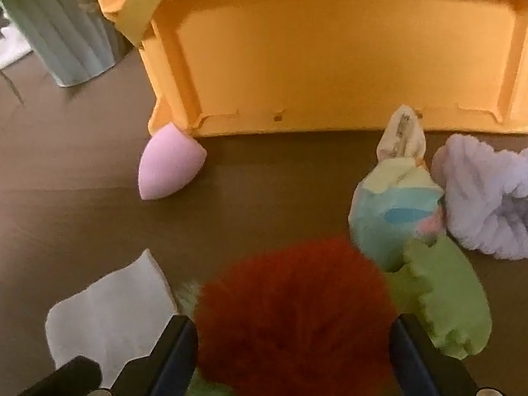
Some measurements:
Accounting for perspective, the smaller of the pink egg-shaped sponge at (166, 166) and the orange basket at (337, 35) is the pink egg-shaped sponge.
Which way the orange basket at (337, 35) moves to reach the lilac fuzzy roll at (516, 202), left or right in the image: right.
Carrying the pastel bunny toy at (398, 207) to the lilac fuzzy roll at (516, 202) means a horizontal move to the right in the frame.
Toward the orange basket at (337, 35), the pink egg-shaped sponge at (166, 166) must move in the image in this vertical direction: up.
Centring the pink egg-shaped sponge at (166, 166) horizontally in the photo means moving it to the right.
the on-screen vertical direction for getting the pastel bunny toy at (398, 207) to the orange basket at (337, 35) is up
